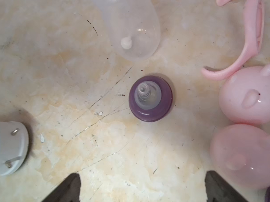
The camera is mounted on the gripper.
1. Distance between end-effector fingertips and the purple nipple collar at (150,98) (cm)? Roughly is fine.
Around 13 centimetres to the purple nipple collar at (150,98).
